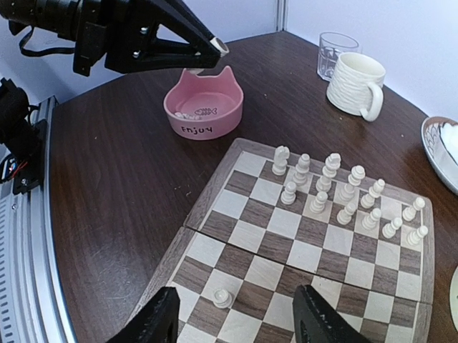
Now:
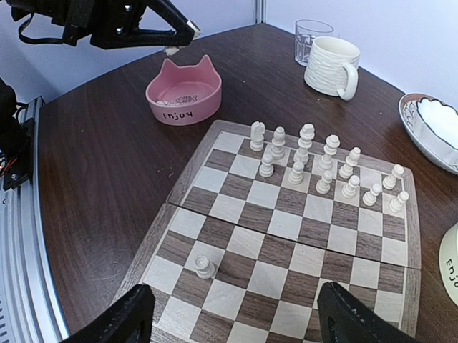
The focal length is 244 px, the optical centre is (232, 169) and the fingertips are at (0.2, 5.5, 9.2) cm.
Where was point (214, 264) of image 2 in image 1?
[231, 294]
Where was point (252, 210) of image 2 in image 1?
[272, 239]
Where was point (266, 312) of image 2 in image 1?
out of view
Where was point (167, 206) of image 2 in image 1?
[184, 231]
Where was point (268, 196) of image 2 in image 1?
[288, 225]
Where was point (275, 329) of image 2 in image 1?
out of view
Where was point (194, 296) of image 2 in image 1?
[210, 325]
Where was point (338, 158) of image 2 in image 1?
[361, 186]
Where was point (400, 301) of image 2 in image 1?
[409, 335]
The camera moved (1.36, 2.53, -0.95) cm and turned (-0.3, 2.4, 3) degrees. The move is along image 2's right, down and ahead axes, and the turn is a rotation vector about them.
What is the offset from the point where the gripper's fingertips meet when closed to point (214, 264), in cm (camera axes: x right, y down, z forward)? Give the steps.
Same point in image 1: (231, 294)
Lens distortion: too large to triangulate
Estimated depth ≈ 21.1 cm
Right of the camera ≈ -1.7 cm
Down from the camera ≈ 8.7 cm
Offset = (right, down, depth) - fingertips = (-1.7, 8.7, 21.1) - (0.2, 5.5, 9.2) = (-1.9, 3.2, 11.9) cm
Would the fingertips close on that exact spot? no
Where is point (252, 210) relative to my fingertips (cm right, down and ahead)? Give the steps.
Same point in image 1: (272, 239)
Lens distortion: too large to triangulate
Estimated depth ≈ 24.6 cm
Right of the camera = (x - centre x) * depth / focal length = (252 - 232) * 24.6 / 244 = 2.0 cm
Down from the camera = (y - centre y) * depth / focal length = (210 - 169) * 24.6 / 244 = 4.1 cm
Offset = (right, down, depth) - fingertips = (2.0, 4.1, 24.6) - (0.2, 5.5, 9.2) = (1.8, -1.4, 15.4) cm
Would the fingertips close on that exact spot? no
